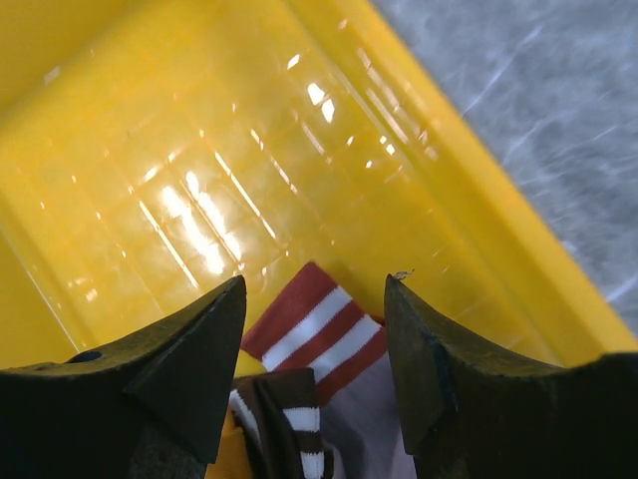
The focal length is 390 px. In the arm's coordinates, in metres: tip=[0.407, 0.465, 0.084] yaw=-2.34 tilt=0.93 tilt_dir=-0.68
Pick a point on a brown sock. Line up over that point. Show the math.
Brown sock: pixel (289, 414)
Going straight down, the gripper lands at: (327, 279)
Error right in the image ≈ -0.017 m
Error up in the image ≈ -0.064 m
Image right, in the arm's axes = (cos(yaw), sin(yaw)) = (cos(-2.34), sin(-2.34)) = (-0.696, -0.718)
Image up, in the arm's axes = (-sin(yaw), cos(yaw)) = (0.718, -0.696)
Move = error right × image right + error up × image up = -0.017 × (-0.696, -0.718) + (-0.064) × (0.718, -0.696) = (-0.034, 0.057) m
Target = tip + move = (0.407, 0.465) + (-0.034, 0.057) = (0.373, 0.522) m
Length of the move = √((-0.034)² + 0.057²) = 0.066 m
Lined up before the move (within 0.02 m)? 0.066 ≥ 0.02, so no
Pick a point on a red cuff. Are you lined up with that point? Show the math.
Red cuff: pixel (317, 327)
Going straight down, the gripper lands at: (327, 279)
Error right in the image ≈ -0.005 m
Error up in the image ≈ -0.023 m
Image right, in the arm's axes = (cos(yaw), sin(yaw)) = (cos(-2.34), sin(-2.34)) = (-0.696, -0.718)
Image up, in the arm's axes = (-sin(yaw), cos(yaw)) = (0.718, -0.696)
Move = error right × image right + error up × image up = -0.005 × (-0.696, -0.718) + (-0.023) × (0.718, -0.696) = (-0.013, 0.020) m
Target = tip + move = (0.407, 0.465) + (-0.013, 0.020) = (0.394, 0.485) m
Length of the move = √((-0.013)² + 0.020²) = 0.024 m
Lined up (within 0.02 m)? 0.024 ≥ 0.02, so no
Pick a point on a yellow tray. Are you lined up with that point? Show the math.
Yellow tray: pixel (150, 180)
Going straight down, the gripper lands at: (327, 279)
Error right in the image ≈ -0.105 m
Error up in the image ≈ 0.055 m
Image right, in the arm's axes = (cos(yaw), sin(yaw)) = (cos(-2.34), sin(-2.34)) = (-0.696, -0.718)
Image up, in the arm's axes = (-sin(yaw), cos(yaw)) = (0.718, -0.696)
Move = error right × image right + error up × image up = -0.105 × (-0.696, -0.718) + 0.055 × (0.718, -0.696) = (0.113, 0.037) m
Target = tip + move = (0.407, 0.465) + (0.113, 0.037) = (0.520, 0.502) m
Length of the move = √(0.113² + 0.037²) = 0.119 m
Lined up (within 0.02 m)? 0.119 ≥ 0.02, so no
